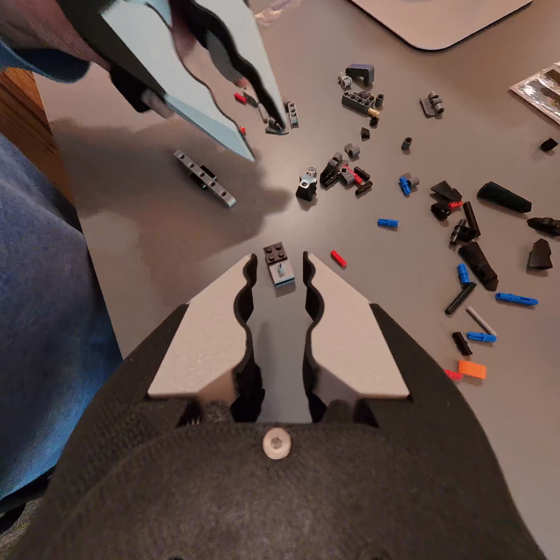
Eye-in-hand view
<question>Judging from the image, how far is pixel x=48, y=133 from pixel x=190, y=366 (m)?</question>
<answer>0.874m.</answer>
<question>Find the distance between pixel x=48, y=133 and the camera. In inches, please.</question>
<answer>23.8in.</answer>
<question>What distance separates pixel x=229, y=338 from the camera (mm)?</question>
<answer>78mm.</answer>
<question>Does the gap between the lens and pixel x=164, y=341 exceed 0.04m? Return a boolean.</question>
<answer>True</answer>
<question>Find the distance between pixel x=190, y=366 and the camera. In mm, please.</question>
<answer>69mm.</answer>
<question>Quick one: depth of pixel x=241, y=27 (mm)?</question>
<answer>148mm.</answer>
